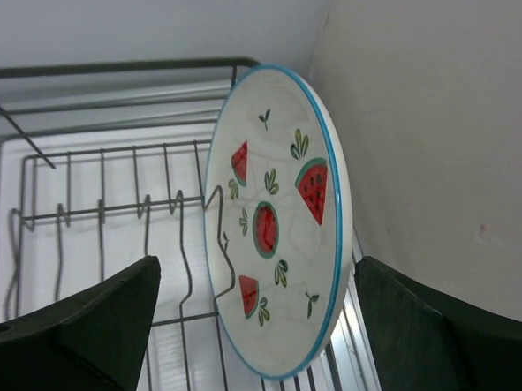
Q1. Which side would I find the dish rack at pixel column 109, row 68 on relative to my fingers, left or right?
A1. Left.

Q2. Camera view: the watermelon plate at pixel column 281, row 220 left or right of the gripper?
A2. Right.

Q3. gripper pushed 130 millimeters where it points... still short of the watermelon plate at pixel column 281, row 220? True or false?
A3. False.

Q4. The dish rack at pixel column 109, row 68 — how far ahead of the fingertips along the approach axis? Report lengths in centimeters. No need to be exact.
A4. 18 centimeters.

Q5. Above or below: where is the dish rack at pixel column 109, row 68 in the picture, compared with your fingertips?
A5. Above.

